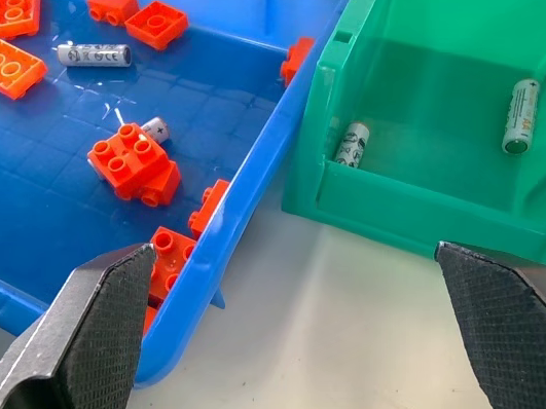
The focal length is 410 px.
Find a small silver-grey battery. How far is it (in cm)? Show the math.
Position in the image: (87, 56)
Endpoints: (58, 55), (131, 55)
Apparent span = 131 - 58 = 73 px
Actual span ~ 4.8 cm
Depth = focal length * actual span / apparent span = 410 * 4.8 / 73 = 27.0 cm
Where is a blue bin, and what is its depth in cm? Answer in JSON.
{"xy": [11, 208], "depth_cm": 22.6}
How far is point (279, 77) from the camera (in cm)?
26.9
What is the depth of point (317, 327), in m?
0.20
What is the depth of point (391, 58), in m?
0.28
